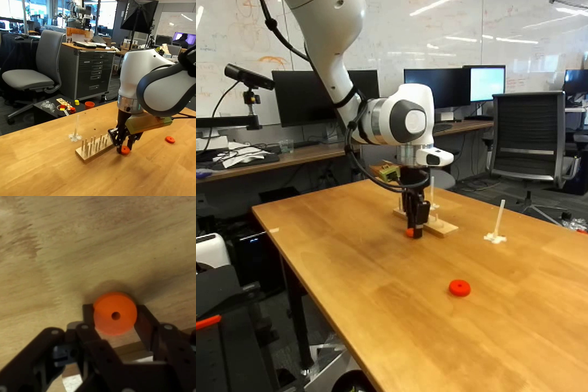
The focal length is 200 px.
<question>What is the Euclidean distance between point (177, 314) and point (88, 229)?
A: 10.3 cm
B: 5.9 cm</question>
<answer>A: 10.3 cm</answer>
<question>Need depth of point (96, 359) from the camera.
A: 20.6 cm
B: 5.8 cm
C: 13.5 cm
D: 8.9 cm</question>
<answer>D: 8.9 cm</answer>
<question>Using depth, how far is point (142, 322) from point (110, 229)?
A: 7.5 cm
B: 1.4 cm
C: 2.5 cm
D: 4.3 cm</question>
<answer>A: 7.5 cm</answer>
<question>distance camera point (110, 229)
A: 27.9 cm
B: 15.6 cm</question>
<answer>B: 15.6 cm</answer>
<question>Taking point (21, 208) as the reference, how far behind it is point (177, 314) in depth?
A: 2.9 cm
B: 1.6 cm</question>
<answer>A: 2.9 cm</answer>
